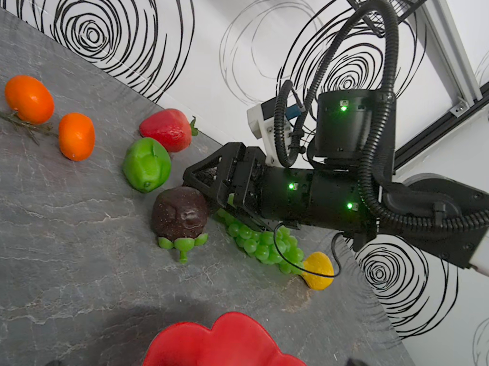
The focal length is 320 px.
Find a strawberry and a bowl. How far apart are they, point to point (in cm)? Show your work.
Strawberry: at (167, 126), depth ~ 44.1 cm
Bowl: at (234, 350), depth ~ 27.4 cm
Gap across the image ~ 22.6 cm
Depth gap = 44.1 - 27.4 = 16.7 cm
Straight-line distance = sqrt(gap across the image**2 + depth gap**2) = sqrt(22.6**2 + 16.7**2) = 28.1 cm
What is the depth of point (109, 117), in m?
0.424
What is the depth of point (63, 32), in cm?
48.3
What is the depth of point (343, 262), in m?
0.728
